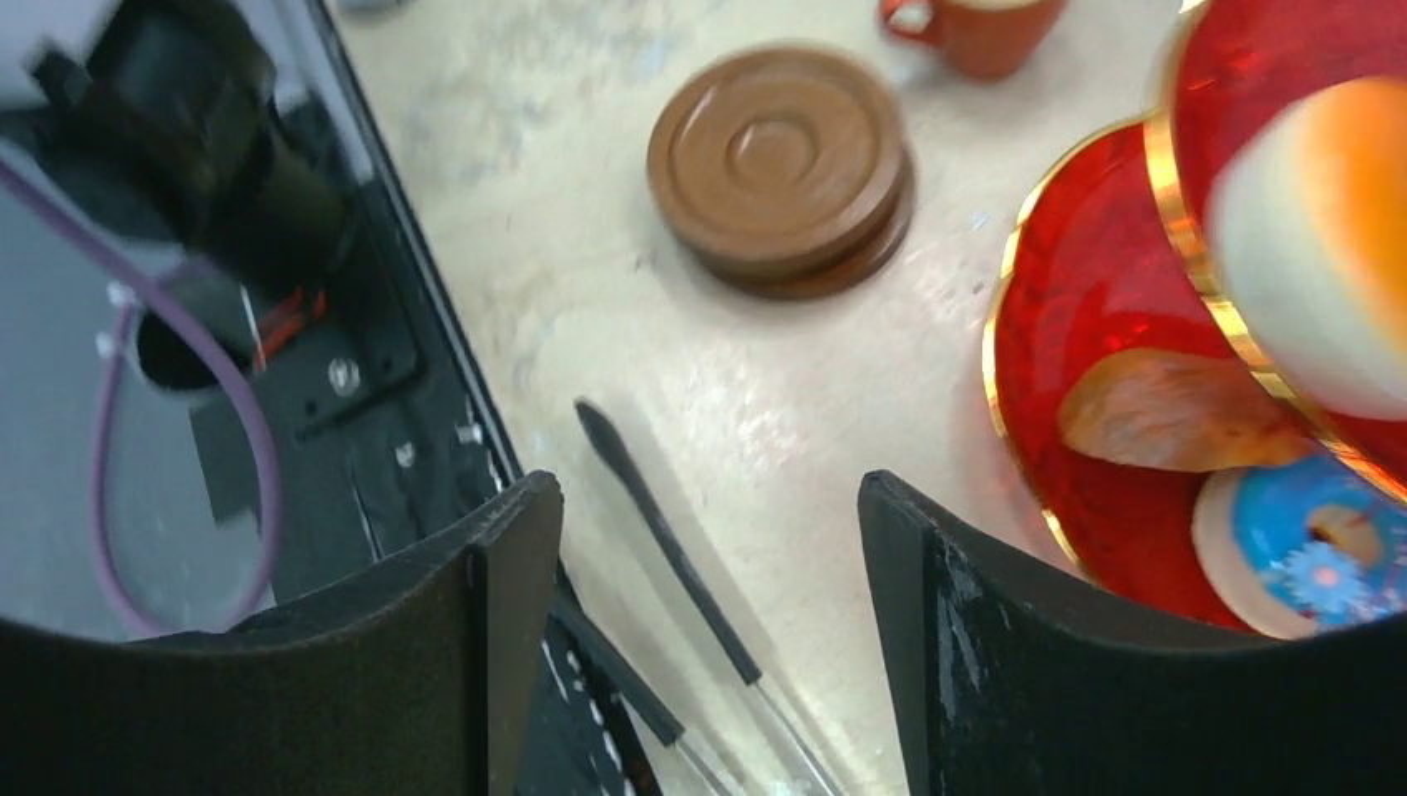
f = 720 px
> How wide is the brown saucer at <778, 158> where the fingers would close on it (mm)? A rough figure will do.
It measures about 103 mm.
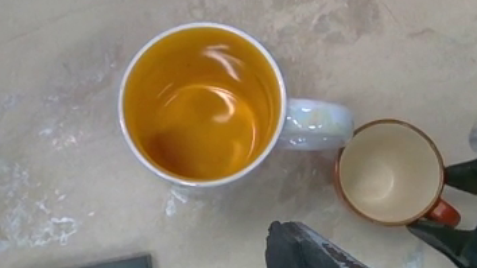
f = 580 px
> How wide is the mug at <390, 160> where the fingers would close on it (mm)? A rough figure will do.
It measures about 64 mm.
